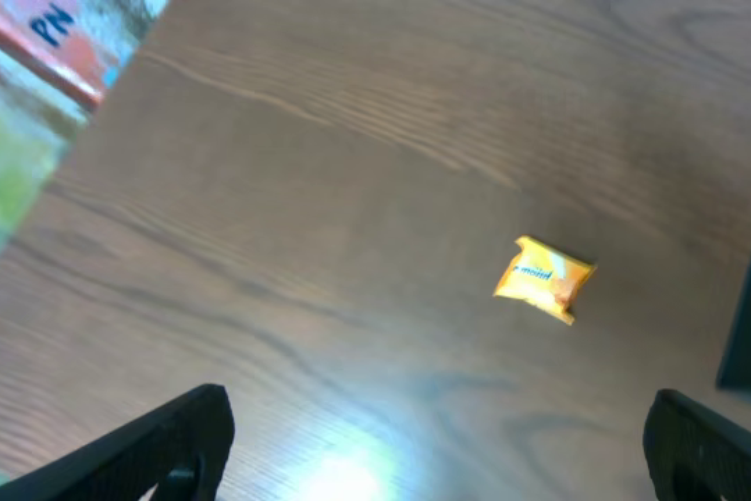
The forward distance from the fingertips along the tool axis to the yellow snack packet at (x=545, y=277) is 0.283 m.
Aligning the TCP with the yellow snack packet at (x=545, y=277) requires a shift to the right.
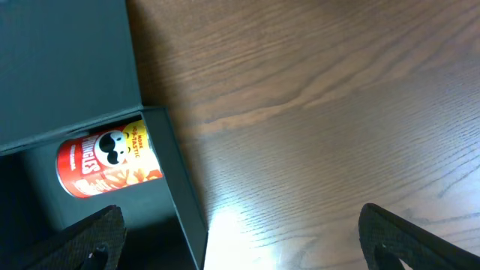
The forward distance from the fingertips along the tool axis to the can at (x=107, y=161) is 0.134 m.
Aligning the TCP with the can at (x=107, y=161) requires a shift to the left.
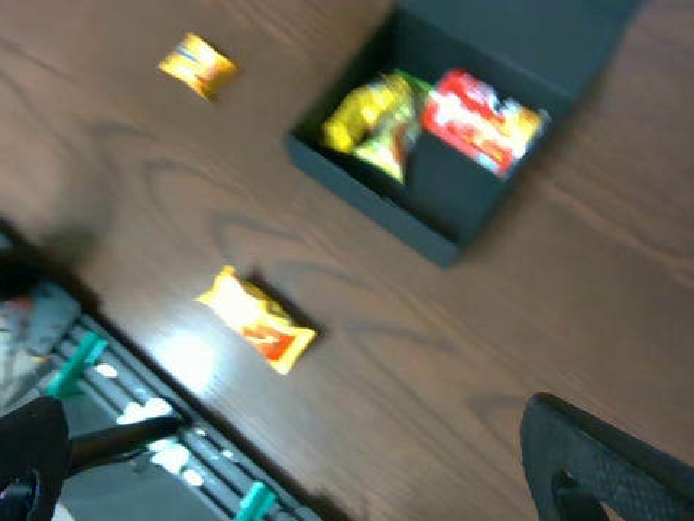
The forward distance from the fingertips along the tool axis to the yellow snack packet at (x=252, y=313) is 0.329 m.
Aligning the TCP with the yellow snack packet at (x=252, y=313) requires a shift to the left.
